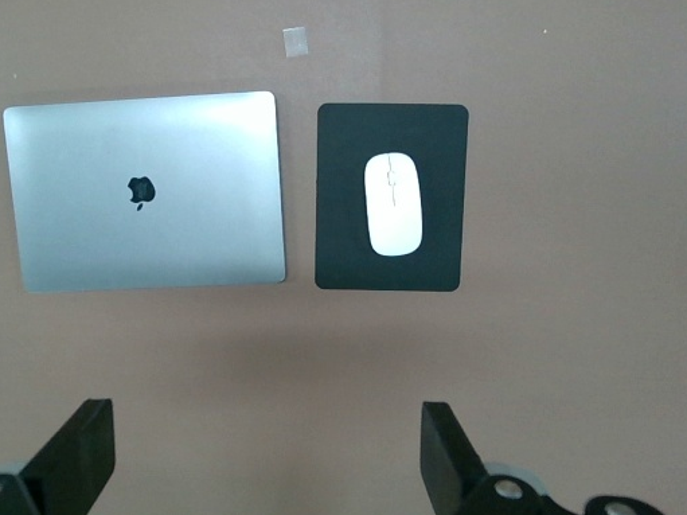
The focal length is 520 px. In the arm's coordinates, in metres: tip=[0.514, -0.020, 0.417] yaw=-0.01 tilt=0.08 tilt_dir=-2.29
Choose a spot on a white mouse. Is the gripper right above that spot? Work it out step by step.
White mouse: at (394, 205)
Spot straight below the gripper: (312, 215)
Error right in the picture ~ 0.090 m
Error up in the picture ~ 0.012 m
Picture right, in the arm's axes = (cos(yaw), sin(yaw)) = (cos(-0.01), sin(-0.01)) = (1.000, -0.010)
Picture up, in the arm's axes = (-sin(yaw), cos(yaw)) = (0.010, 1.000)
Move = error right * picture right + error up * picture up = 0.090 * (1.000, -0.010) + 0.012 * (0.010, 1.000) = (0.090, 0.011) m
Target = tip + move = (0.514, -0.020) + (0.090, 0.011) = (0.604, -0.009) m
Distance to move = sqrt(0.090**2 + 0.011**2) = 0.091 m
Lined up (within 0.02 m)? 0.091 >= 0.02, so no
